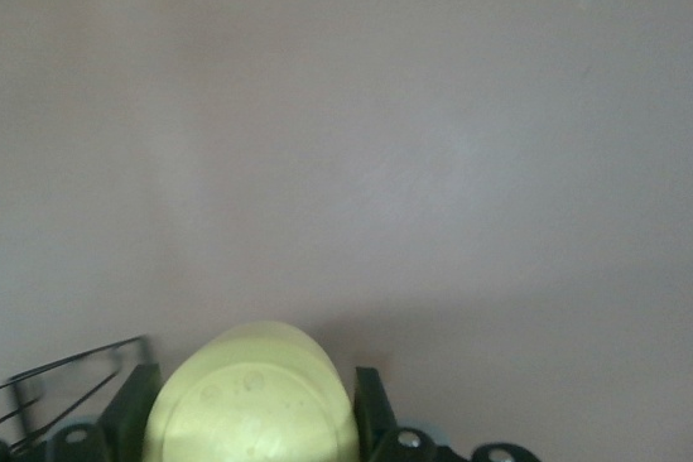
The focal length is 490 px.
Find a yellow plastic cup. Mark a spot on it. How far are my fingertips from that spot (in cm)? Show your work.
Where the fingertips would meet: at (260, 389), depth ≈ 16.4 cm
Yellow plastic cup: at (251, 429), depth ≈ 12.3 cm
Forward = object depth - fingertip depth = 12.3 - 16.4 = -4.1 cm
Right of the fingertips ≈ 0.1 cm
Down from the fingertips ≈ -0.4 cm
Total distance = √(forward² + right² + down²) = √((-4.1)² + 0.1² + (-0.4)²) = 4.1 cm
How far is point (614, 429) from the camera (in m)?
0.350
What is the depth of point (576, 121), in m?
0.368
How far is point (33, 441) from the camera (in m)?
0.423
